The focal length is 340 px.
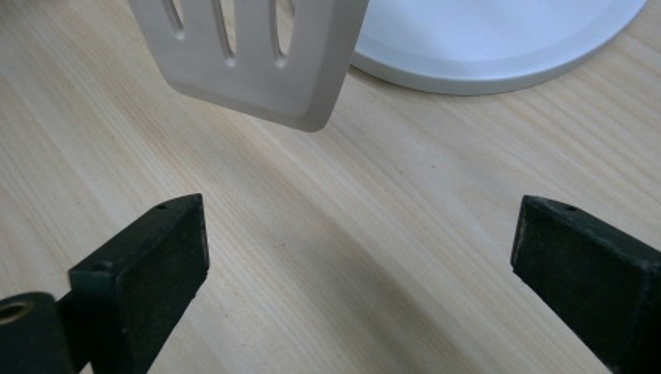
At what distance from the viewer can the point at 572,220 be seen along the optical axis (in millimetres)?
75

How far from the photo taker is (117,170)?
17.9cm

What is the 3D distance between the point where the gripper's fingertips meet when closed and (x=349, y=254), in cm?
5.1

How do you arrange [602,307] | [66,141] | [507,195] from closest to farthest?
1. [602,307]
2. [507,195]
3. [66,141]

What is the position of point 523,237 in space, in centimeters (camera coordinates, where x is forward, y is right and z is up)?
(8.9, 5.1, -1.4)

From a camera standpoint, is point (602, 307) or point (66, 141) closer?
point (602, 307)

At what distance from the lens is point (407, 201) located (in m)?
0.162

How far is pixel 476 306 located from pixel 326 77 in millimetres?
117

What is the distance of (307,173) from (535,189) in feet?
0.355

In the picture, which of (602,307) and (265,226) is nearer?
(602,307)

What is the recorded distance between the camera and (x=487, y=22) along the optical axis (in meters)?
0.173

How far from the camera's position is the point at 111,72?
7.77 inches

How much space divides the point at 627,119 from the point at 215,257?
210mm

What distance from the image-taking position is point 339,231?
161mm

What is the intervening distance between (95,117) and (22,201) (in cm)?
5.8

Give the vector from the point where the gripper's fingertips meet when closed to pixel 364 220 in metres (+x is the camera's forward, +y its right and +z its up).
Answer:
(0.049, 0.007, -0.010)

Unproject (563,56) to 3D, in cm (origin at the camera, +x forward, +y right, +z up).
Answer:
(16.3, 11.3, 6.3)

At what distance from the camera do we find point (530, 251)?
0.283 feet

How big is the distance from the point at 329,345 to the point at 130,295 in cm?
10.6

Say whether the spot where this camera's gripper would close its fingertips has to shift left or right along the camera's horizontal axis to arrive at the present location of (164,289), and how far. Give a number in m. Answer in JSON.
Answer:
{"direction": "left", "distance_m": 0.044}

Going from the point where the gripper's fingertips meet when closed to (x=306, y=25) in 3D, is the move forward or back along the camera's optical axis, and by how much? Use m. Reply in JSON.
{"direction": "back", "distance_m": 0.028}

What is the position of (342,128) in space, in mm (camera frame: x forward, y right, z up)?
(175, 6, 30)

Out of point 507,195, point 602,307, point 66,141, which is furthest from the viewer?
point 66,141

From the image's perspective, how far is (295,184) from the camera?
6.64 inches

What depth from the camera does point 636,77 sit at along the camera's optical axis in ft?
0.553

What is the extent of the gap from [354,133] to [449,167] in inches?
1.96
